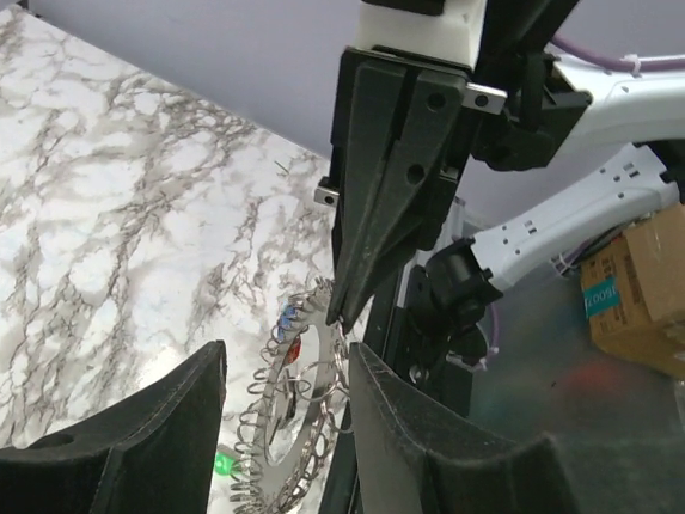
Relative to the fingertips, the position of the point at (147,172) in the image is higher.
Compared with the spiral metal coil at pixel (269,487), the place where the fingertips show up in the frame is higher.
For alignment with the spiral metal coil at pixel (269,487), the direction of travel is left.
